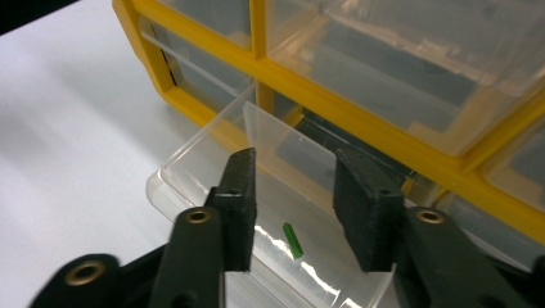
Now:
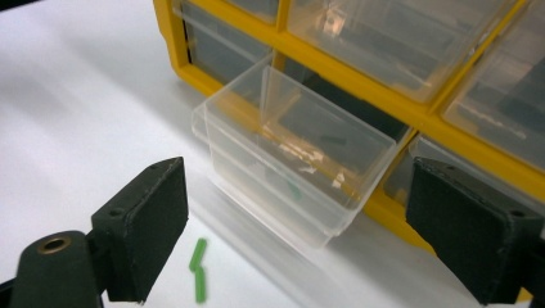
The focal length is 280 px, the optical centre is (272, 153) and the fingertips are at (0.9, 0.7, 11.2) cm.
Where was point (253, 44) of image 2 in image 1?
[232, 71]
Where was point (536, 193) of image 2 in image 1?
out of view
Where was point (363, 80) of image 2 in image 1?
[367, 120]
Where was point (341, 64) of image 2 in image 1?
[338, 98]
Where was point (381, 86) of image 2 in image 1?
[392, 129]
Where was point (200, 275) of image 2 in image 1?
out of view
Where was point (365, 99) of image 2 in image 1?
[372, 145]
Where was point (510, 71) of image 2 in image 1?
out of view
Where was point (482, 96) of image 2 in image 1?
out of view
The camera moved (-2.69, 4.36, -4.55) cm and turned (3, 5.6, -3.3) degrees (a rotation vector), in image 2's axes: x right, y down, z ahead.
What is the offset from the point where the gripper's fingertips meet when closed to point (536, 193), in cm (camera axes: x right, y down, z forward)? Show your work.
In image 1: out of view, so can't triangulate
Depth ≈ 15.6 cm
Right of the camera ≈ 14.9 cm
Down from the camera ≈ 2.2 cm
Offset = (right, down, depth) − fingertips = (14.9, 2.2, 15.6) − (0.9, 0.7, 11.2) = (14.0, 1.5, 4.4) cm
If I closed now, would that point be between the fingertips? no
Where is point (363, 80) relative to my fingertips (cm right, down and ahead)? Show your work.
In image 1: (367, 120)
Lens distortion: small
With the camera's turn undone = (367, 120) rotated by (-3, -5.6, 3.3) degrees = (338, 140)
Disparity in y = 140 − 80 = 60 px
Pixels from centre = 140 − 153 = -13 px
Depth = (focal length × move down − pixels from centre × move ahead) / disparity = (280 × 4.36 − (-13) × (-4.55)) / 60 = (1220.8 − 59.15) / 60 = 1161.65 / 60 = 19.4 cm
Right of the camera = (x − centre x) × depth / focal length = (363 − 272) × 19.4 / 280 = 6.3 cm
Down from the camera = (y − centre y) × depth / focal length = (80 − 153) × 19.4 / 280 = -5.1 cm
Offset = (right, down, depth) − fingertips = (6.3, -5.1, 19.4) − (0.9, 0.7, 11.2) = (5.4, -5.8, 8.2) cm
If I closed now, would that point be between the fingertips? no
